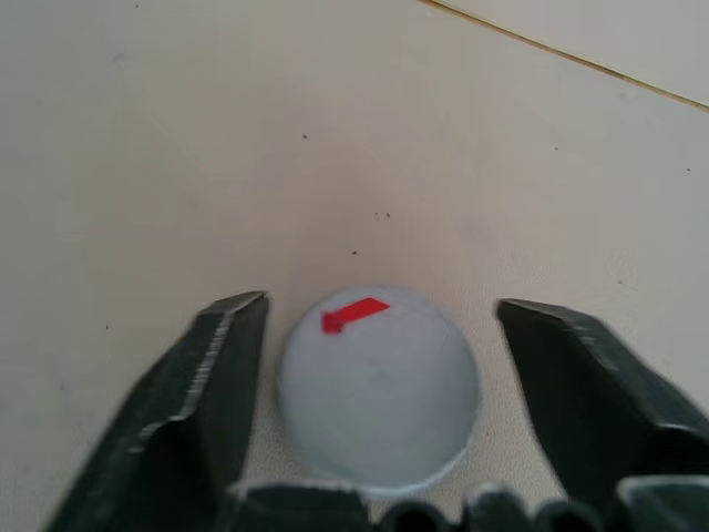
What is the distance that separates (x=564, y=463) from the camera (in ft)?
0.241

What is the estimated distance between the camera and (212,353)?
6.7 centimetres

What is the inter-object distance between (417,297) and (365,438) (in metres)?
0.037

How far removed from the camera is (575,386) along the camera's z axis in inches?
2.80

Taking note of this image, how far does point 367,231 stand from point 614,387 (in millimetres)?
82

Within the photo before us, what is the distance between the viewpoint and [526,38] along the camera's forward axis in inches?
7.85

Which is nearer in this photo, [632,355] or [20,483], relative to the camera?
[632,355]

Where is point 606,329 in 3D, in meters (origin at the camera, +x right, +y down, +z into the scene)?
(0.043, 0.011, 0.073)

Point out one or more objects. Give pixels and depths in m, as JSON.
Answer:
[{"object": "lid", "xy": [378, 382], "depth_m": 0.091}]

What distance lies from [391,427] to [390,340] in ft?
0.060

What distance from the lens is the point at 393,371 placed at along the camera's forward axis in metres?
0.093

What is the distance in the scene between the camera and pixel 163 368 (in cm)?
6.4

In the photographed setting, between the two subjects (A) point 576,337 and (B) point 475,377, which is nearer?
(A) point 576,337

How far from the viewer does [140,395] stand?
0.201 feet

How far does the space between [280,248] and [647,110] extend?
17.8 centimetres

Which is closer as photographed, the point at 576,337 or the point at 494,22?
the point at 576,337

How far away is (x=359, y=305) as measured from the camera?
103 mm

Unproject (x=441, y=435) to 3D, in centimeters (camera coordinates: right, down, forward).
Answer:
(1.9, 3.4, 8.9)
